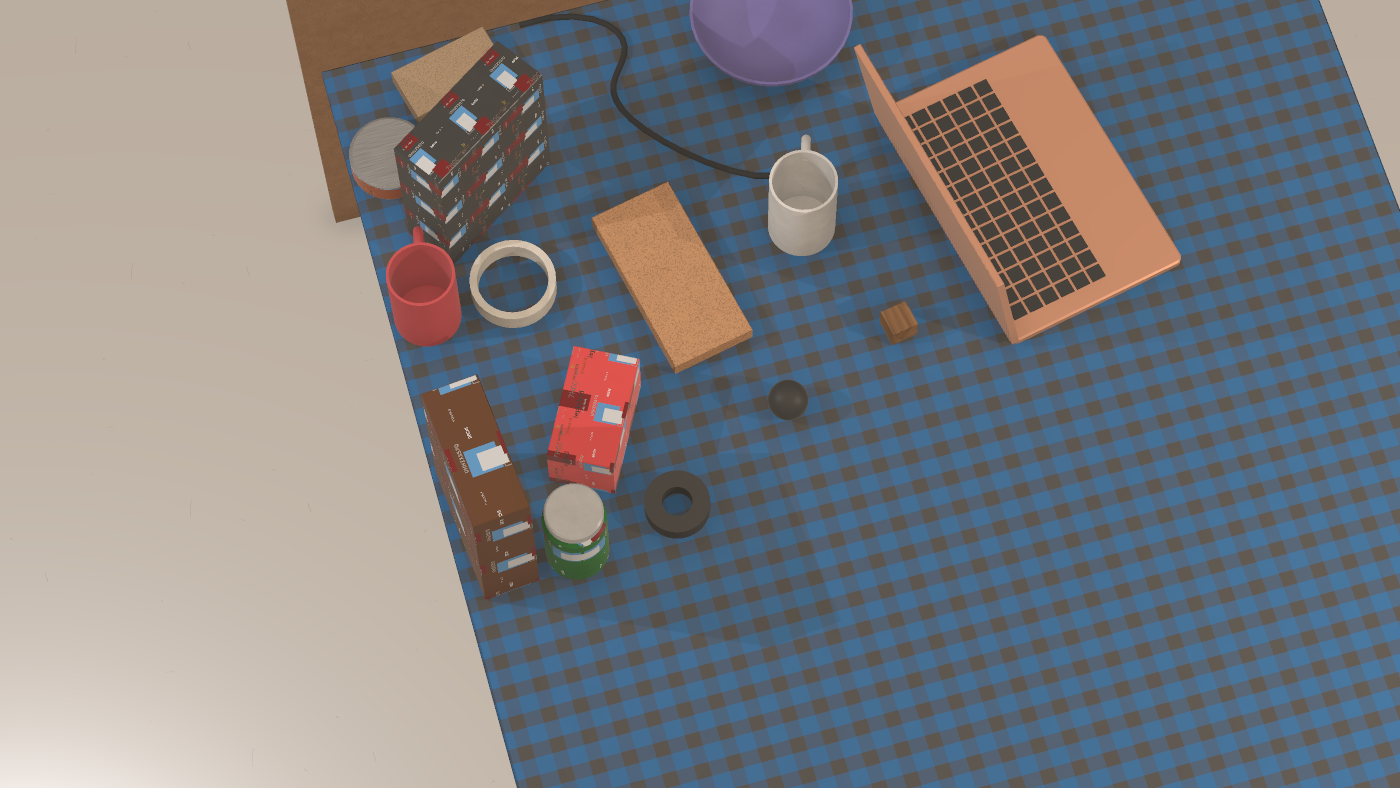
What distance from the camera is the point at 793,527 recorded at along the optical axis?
4.027 m

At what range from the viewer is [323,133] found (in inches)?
193.01

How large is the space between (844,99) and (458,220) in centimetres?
45.8

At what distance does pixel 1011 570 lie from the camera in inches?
157.81

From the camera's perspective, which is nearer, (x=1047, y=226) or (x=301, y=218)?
(x=1047, y=226)

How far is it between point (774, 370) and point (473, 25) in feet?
2.823

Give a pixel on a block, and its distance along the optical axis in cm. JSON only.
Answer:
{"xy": [898, 322], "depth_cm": 408.1}

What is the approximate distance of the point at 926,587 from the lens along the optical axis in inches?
157.56

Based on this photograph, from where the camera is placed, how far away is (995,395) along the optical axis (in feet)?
13.390

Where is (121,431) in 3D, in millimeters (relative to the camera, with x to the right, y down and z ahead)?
(-752, 49, 5040)

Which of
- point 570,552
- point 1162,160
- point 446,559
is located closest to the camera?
point 570,552

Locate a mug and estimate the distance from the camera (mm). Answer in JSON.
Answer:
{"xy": [423, 292], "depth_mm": 4124}

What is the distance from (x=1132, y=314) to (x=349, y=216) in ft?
4.563

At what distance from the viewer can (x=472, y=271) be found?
13.488 ft

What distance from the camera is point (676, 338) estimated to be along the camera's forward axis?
4084 mm

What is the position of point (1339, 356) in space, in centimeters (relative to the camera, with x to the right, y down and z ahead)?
(67.6, -4.0, 409.6)

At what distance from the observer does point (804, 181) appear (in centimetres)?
413.0

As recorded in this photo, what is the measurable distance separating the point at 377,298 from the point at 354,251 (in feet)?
0.247
